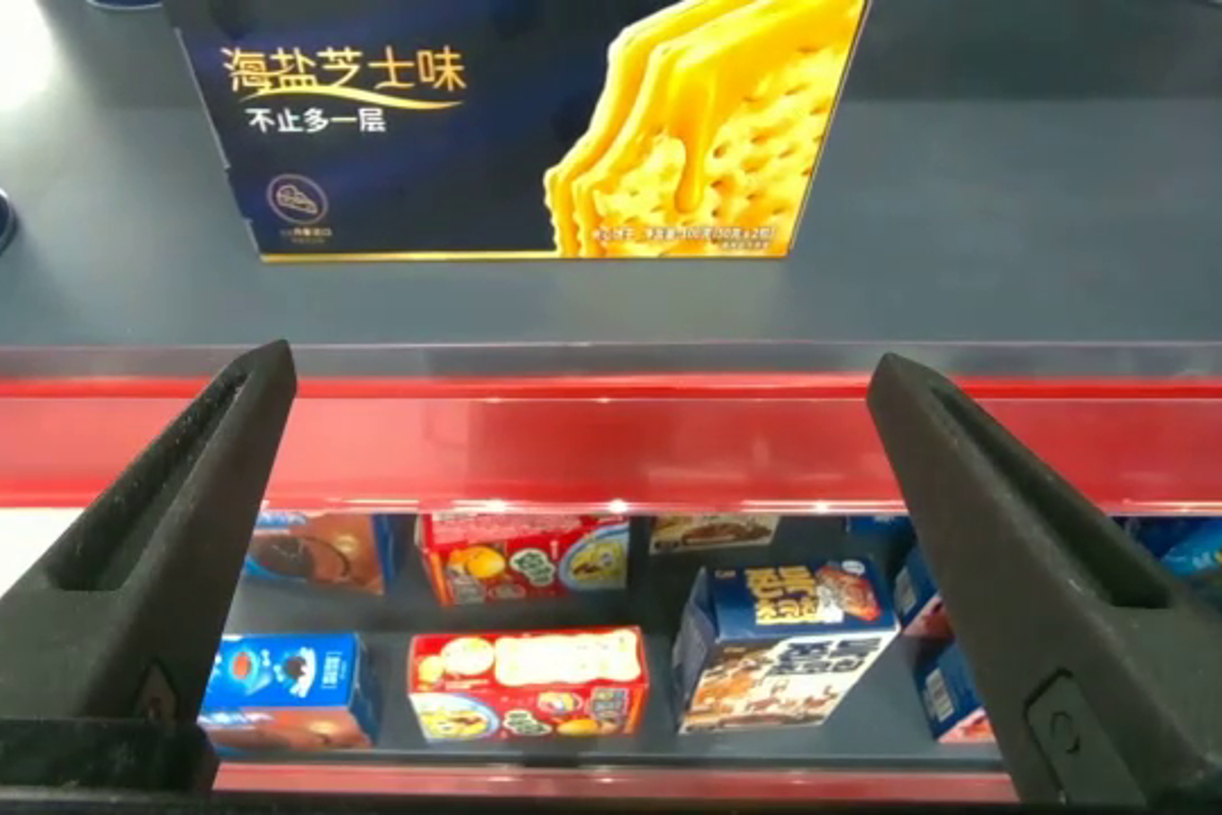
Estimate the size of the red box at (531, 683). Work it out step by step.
True size: about 14.7 cm
Edge pixels: (408, 689), (645, 679)
Size in pixels = sqrt((645 - 408)^2 + (689 - 679)^2) = 237 px
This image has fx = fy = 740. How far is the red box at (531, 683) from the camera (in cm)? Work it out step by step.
Depth = focal length * true size / size in pixels = 740 * 14.7 / 237 = 45.9 cm
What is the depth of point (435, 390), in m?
0.204
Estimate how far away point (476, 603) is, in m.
0.564
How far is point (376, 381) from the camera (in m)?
0.206
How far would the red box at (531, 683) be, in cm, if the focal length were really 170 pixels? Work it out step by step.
Depth = focal length * true size / size in pixels = 170 * 14.7 / 237 = 10.5 cm
